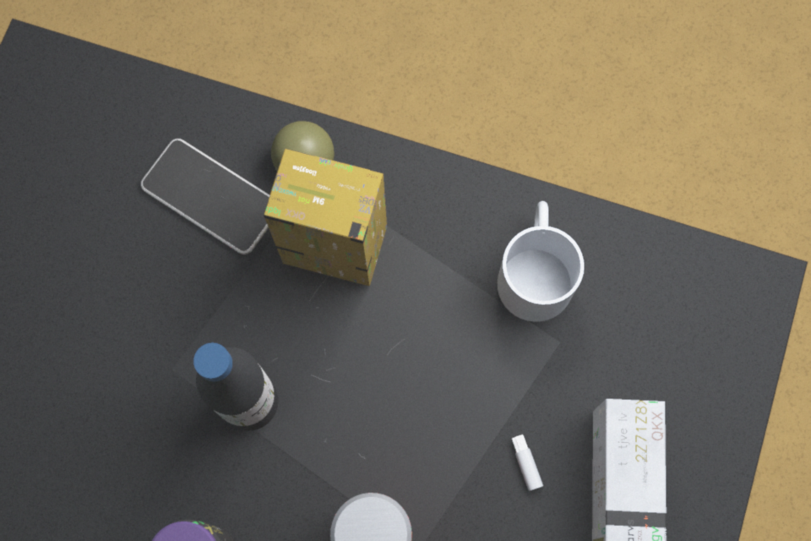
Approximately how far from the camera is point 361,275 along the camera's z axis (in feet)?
3.87

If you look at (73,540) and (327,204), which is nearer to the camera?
(327,204)

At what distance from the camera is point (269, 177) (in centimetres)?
125.1

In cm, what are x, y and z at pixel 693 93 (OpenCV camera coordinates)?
(57.5, -35.3, 229.2)

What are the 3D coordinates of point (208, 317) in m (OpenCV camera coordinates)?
(-0.208, 0.049, 1.211)

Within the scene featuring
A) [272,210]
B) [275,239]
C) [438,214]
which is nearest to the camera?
[272,210]

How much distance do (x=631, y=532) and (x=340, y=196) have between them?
0.41 metres

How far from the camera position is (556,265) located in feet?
4.00

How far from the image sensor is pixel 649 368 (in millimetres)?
1194

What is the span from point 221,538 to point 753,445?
54.2 centimetres

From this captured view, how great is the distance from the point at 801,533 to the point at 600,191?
731 millimetres

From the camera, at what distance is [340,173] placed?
1.07 m

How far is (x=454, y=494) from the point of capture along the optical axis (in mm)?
1161

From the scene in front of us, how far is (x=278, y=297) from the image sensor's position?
1.22 meters

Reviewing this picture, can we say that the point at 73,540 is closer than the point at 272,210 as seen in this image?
No

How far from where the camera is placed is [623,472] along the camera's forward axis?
108.3 centimetres

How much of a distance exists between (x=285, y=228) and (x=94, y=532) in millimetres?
368

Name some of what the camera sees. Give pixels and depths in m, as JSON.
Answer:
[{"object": "box", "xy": [327, 216], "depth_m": 1.061}, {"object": "mug", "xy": [540, 270], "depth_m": 1.217}]
